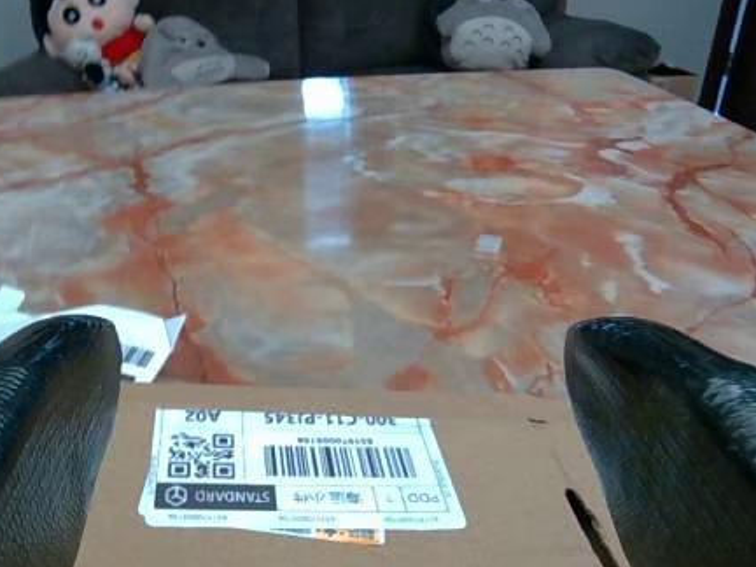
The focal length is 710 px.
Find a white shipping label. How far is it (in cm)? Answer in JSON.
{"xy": [303, 468], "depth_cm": 22.4}
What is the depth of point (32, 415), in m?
0.07
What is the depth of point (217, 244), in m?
0.45
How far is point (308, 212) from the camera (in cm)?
48.0
